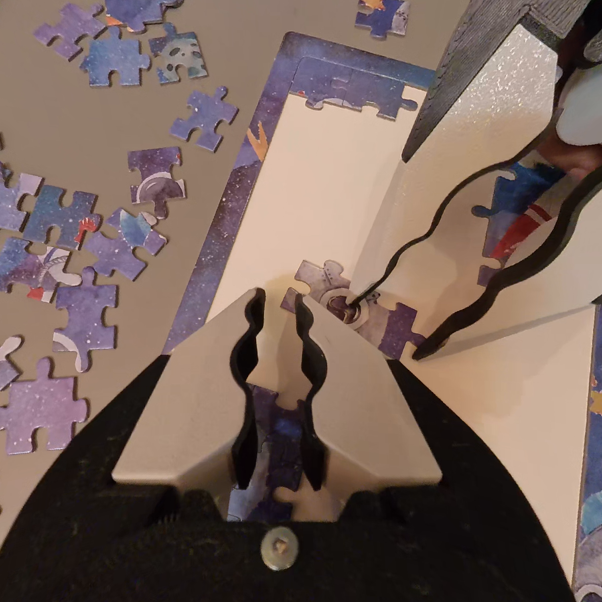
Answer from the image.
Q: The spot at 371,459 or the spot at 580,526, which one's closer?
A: The spot at 371,459
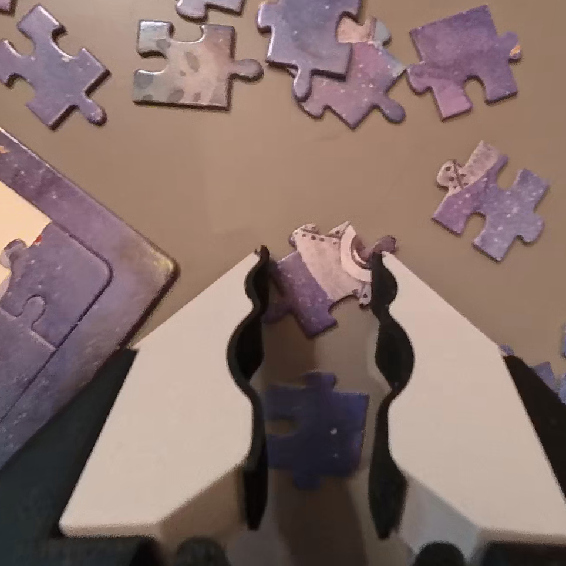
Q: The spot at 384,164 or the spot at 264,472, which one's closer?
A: The spot at 264,472
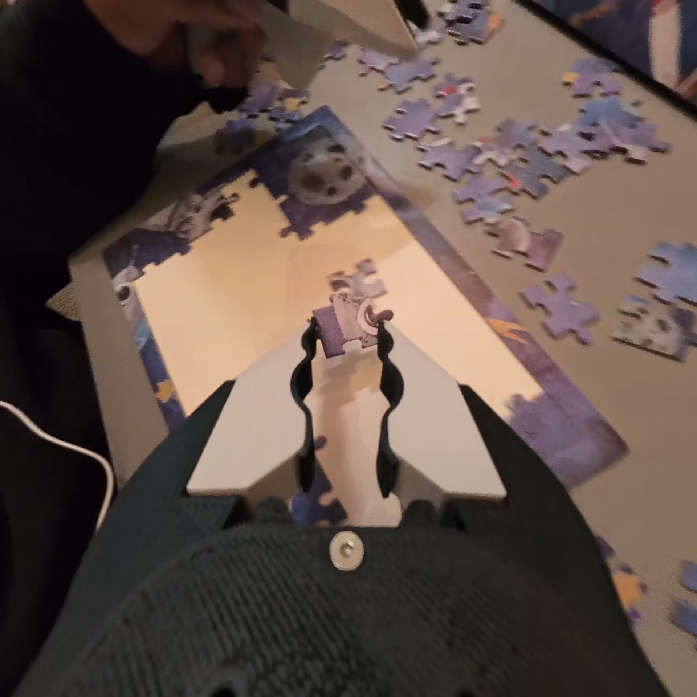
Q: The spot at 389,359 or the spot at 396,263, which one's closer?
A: The spot at 389,359
